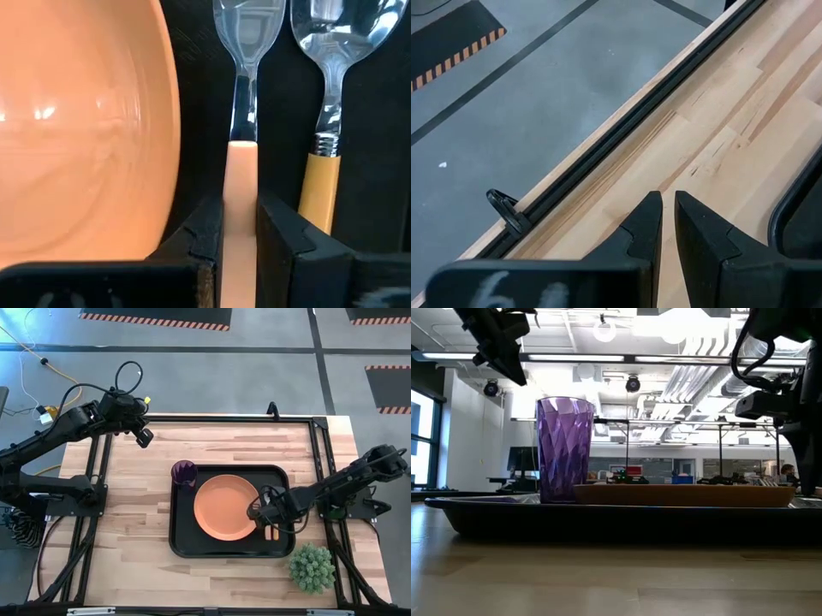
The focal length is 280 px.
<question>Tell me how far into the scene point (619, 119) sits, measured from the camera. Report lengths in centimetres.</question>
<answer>41.2 centimetres</answer>
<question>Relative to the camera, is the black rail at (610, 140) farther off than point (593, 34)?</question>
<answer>Nope</answer>
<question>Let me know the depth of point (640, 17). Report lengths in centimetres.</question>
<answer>173.4 centimetres</answer>
